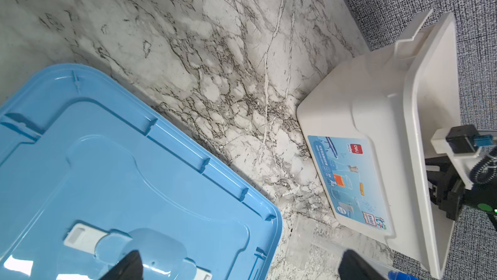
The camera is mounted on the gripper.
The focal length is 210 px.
Is the blue lid seen at x=77, y=181 sitting left or right of the fingertips?
left
if the hand moves 0.2 m straight ahead, does it still fall short of the blue lid seen at x=77, y=181
no
